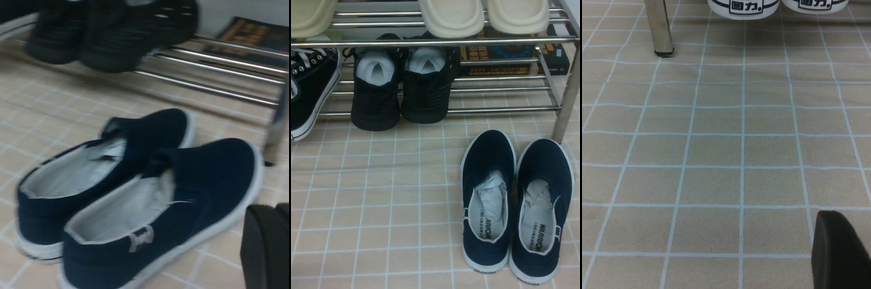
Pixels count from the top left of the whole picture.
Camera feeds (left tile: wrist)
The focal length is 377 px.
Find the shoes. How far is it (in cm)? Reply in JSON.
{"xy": [138, 184], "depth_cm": 37.4}
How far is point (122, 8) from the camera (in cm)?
49.3
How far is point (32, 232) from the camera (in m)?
0.345
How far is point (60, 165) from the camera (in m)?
0.401
